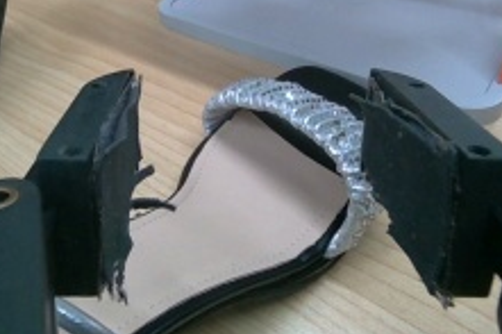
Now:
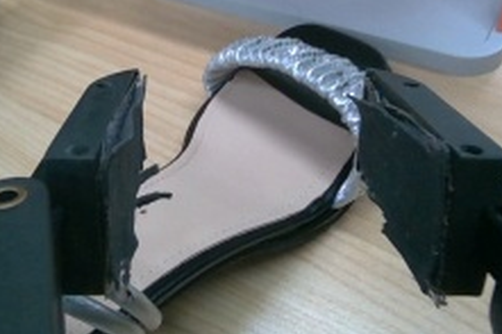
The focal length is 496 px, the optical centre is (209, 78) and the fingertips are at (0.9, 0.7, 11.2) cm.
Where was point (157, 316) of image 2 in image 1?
out of view
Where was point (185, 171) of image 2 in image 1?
[180, 211]
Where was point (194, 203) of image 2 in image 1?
[186, 246]
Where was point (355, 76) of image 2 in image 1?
[351, 126]
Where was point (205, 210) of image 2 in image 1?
[197, 254]
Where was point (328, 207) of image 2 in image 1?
[320, 257]
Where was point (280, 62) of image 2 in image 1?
[278, 107]
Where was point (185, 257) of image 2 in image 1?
[173, 303]
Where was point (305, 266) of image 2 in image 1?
[294, 316]
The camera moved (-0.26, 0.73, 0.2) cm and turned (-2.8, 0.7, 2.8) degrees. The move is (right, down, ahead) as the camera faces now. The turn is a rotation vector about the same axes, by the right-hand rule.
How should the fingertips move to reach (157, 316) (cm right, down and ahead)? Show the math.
Same point in image 1: out of view, so can't triangulate
Estimated depth ≈ 11.8 cm
Right of the camera = (x - centre x) * depth / focal length = (157 - 209) * 11.8 / 496 = -1.2 cm
Down from the camera = (y - centre y) * depth / focal length = (316 - 78) * 11.8 / 496 = 5.7 cm
Offset = (right, down, depth) - fingertips = (-1.2, 5.7, 11.8) - (0.9, 0.7, 11.2) = (-2.1, 5.0, 0.6) cm
Would closing now pinch that exact spot? no
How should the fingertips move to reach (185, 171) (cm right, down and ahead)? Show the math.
Same point in image 1: (180, 211)
Lens distortion: small
Without the rotation = (180, 211) rotated by (2.8, -0.7, -2.8) degrees = (180, 187)
Shift in y = 187 - 171 = 16 px
Pixels from centre = 187 - 78 = 109 px
Depth = (focal length * move down - pixels from centre * move ahead) / shift = (496 * 0.73 - 109 * 0.2) / 16 = (362.08 - 21.8) / 16 = 340.28 / 16 = 21.3 cm
Right of the camera = (x - centre x) * depth / focal length = (185 - 209) * 21.3 / 496 = -1.0 cm
Down from the camera = (y - centre y) * depth / focal length = (171 - 78) * 21.3 / 496 = 4.0 cm
Offset = (right, down, depth) - fingertips = (-1.0, 4.0, 21.3) - (0.9, 0.7, 11.2) = (-1.9, 3.3, 10.1) cm
Would closing now pinch that exact spot? no
